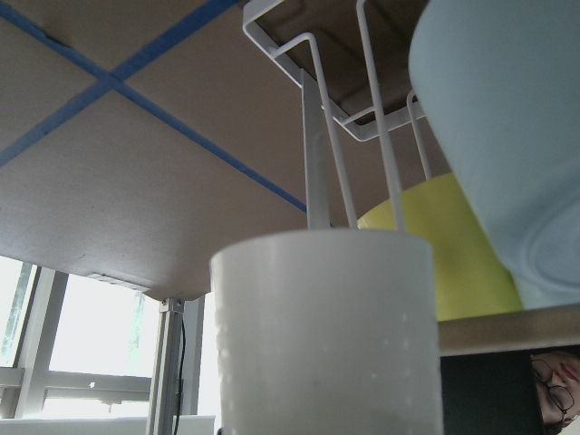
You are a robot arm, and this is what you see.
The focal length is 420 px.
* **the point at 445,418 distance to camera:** 54.7 cm
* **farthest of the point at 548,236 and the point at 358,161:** The point at 358,161
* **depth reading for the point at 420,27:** 14.0 cm
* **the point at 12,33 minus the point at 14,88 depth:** -3.9 cm
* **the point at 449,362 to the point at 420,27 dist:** 53.4 cm
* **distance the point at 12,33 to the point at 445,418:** 60.2 cm
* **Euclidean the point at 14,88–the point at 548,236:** 31.2 cm
